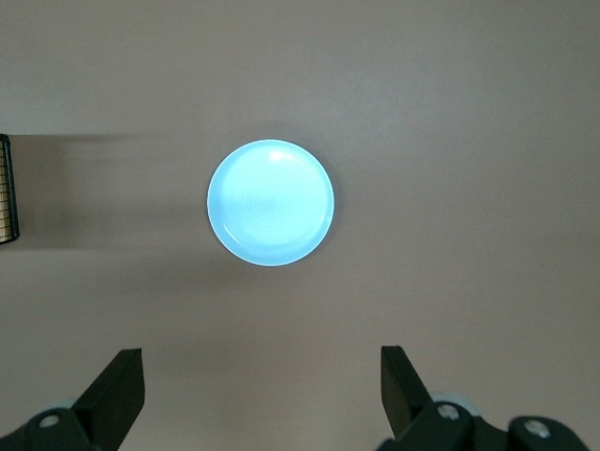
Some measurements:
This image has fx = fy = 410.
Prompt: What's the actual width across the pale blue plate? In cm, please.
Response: 18.5 cm.

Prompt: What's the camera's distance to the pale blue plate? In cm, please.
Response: 60.1 cm.

